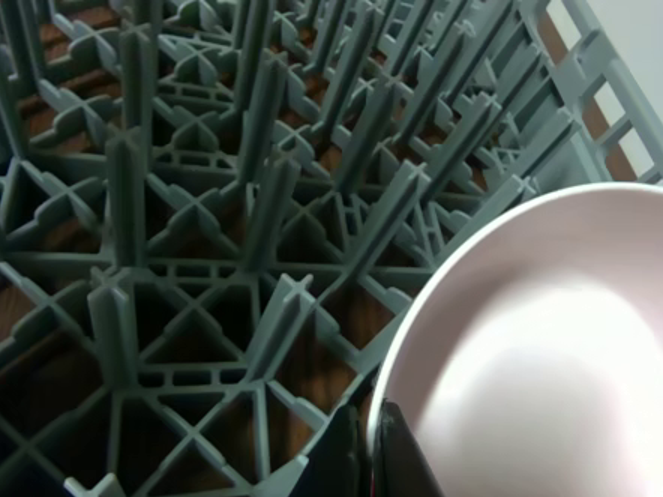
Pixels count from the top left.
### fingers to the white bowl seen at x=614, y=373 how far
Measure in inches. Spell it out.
three inches

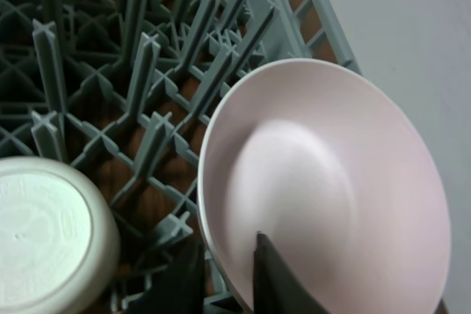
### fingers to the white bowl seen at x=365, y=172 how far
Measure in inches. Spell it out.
four inches

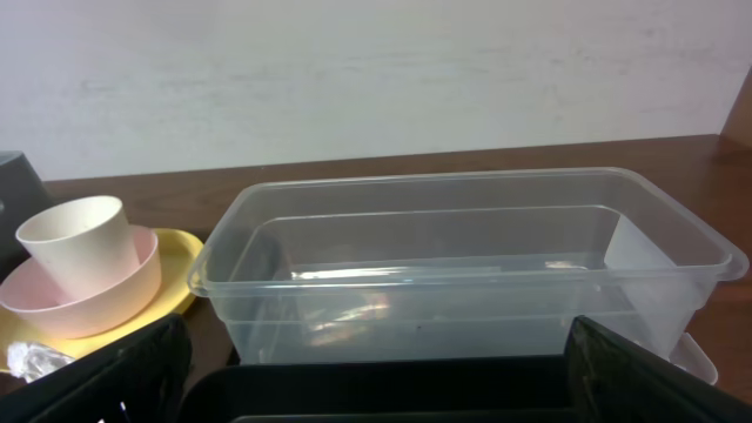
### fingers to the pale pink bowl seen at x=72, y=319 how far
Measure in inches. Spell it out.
twelve inches

